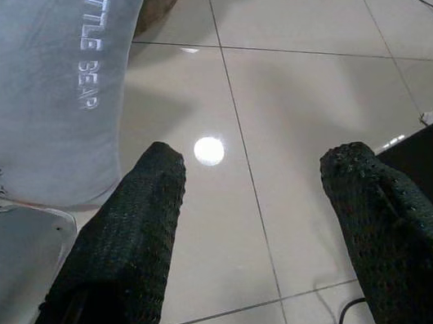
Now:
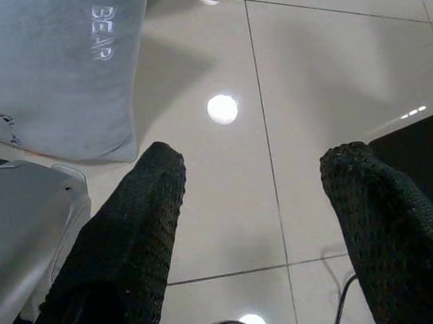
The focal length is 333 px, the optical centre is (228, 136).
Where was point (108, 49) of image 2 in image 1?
[93, 98]
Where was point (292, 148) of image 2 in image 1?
[276, 182]
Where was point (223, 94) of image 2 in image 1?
[207, 135]
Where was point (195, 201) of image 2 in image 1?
[184, 241]
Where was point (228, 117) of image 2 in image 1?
[214, 159]
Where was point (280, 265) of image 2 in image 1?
[274, 300]
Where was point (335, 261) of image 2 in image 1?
[328, 292]
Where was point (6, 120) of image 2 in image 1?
out of view
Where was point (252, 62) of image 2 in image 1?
[231, 103]
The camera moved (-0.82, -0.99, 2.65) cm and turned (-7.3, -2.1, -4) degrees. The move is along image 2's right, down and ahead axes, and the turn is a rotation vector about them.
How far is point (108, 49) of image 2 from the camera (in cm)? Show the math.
Match in image 1: (93, 98)
Lens distortion: small
Corrected for the turn = (93, 98) rotated by (7.3, 2.1, 4) degrees = (108, 46)
Shift in y = 46 - 49 = -3 px, too small to triangulate
Depth by eye ≈ 37.1 cm
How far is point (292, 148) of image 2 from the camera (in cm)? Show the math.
Match in image 1: (276, 182)
Lens distortion: small
Corrected for the turn = (276, 182) rotated by (7.3, 2.1, 4) degrees = (286, 143)
Shift in x = 286 - 292 = -6 px, too small to triangulate
Depth by eye ≈ 68.9 cm
